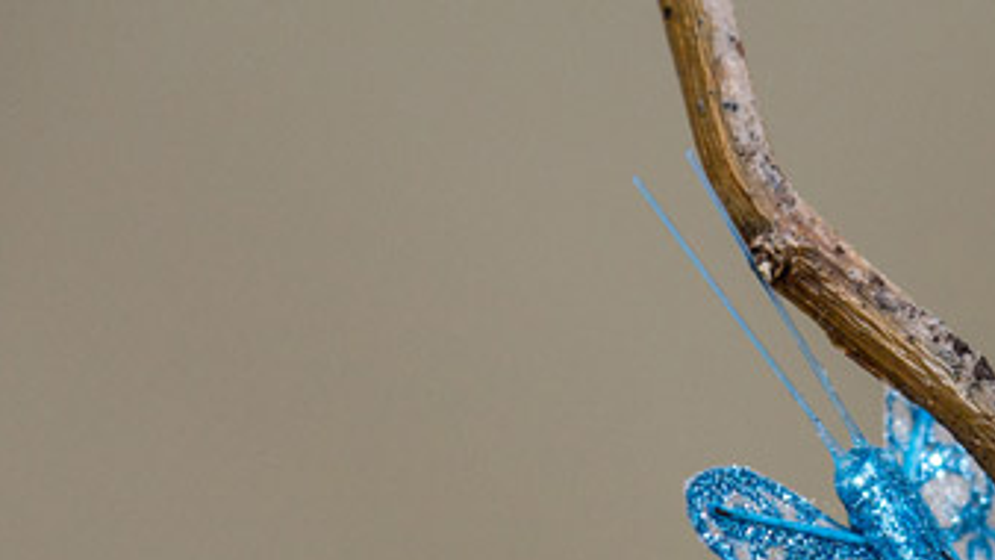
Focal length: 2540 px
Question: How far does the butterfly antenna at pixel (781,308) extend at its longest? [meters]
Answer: 0.030 metres, roughly.

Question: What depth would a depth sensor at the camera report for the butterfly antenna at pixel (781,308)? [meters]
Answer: 0.216 metres.

